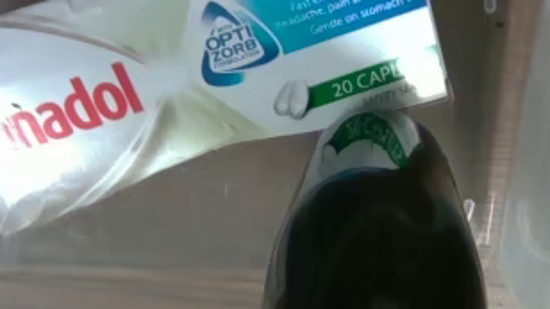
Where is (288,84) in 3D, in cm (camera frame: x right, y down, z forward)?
(0.4, -1.5, 13.3)

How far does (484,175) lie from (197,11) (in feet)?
0.322

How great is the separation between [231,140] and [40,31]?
0.048 m

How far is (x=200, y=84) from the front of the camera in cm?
13.6

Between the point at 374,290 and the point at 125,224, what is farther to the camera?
the point at 125,224

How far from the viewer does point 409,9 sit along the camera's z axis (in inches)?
4.90

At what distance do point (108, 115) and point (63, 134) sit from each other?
0.042 feet

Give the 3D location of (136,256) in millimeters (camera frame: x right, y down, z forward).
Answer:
(-45, 34, 196)

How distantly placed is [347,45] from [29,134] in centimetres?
7.9

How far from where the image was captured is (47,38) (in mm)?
140

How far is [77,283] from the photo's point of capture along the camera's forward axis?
0.202m

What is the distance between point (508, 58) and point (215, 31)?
8.5cm

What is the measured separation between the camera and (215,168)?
18.3 cm

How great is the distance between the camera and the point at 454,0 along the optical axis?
0.523 feet

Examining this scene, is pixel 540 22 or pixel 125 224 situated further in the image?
pixel 125 224

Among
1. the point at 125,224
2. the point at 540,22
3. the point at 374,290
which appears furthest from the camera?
the point at 125,224

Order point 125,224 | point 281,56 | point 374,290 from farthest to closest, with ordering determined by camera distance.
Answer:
point 125,224, point 281,56, point 374,290

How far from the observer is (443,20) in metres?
0.161

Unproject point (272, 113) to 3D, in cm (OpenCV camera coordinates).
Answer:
(0.0, -0.9, 13.6)

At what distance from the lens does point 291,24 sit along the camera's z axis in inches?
5.05

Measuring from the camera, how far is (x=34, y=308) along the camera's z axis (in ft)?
0.682

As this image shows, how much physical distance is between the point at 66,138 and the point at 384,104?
7.6 cm
